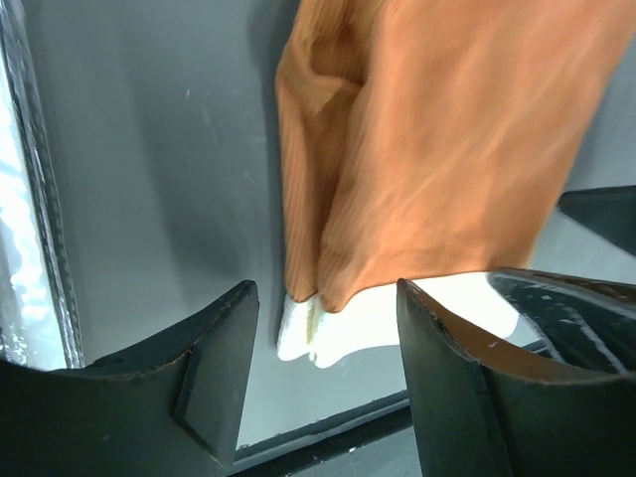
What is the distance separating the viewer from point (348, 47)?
125 millimetres

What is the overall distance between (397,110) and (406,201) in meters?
0.037

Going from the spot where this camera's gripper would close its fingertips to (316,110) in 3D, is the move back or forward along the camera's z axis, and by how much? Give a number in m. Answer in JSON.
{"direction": "back", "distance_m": 0.021}

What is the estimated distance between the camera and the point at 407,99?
13.6 centimetres

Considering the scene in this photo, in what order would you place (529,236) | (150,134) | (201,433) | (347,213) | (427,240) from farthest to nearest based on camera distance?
(529,236) > (427,240) > (347,213) > (150,134) > (201,433)

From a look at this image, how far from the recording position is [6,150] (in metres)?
0.099

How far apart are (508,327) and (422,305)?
134 millimetres

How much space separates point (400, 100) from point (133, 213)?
9.7 centimetres

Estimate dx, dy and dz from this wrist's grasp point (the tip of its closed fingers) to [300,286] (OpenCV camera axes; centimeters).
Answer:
(-1.0, 0.0, 0.8)

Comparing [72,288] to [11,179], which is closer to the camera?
[11,179]

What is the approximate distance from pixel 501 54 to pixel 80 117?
14.7 cm

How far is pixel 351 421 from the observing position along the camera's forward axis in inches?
9.75

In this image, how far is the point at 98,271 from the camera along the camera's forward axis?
0.422 feet

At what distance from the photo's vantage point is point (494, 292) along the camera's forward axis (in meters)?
0.196

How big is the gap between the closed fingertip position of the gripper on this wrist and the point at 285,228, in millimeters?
28

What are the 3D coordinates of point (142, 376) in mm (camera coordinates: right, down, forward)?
(-28, 21, 60)

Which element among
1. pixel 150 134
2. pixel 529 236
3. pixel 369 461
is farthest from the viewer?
pixel 369 461

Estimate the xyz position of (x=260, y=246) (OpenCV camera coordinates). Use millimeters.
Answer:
(-24, 3, 151)

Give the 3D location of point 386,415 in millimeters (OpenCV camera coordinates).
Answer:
(43, 120, 262)

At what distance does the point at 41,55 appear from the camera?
9.7 cm

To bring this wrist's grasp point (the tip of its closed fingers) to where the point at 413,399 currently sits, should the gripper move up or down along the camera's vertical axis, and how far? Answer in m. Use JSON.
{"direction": "down", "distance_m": 0.029}

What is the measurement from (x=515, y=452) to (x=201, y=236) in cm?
11.3

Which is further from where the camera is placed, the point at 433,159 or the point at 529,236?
the point at 529,236

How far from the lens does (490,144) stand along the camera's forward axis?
165mm

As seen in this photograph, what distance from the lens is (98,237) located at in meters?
0.123

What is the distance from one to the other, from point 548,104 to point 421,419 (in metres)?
0.145
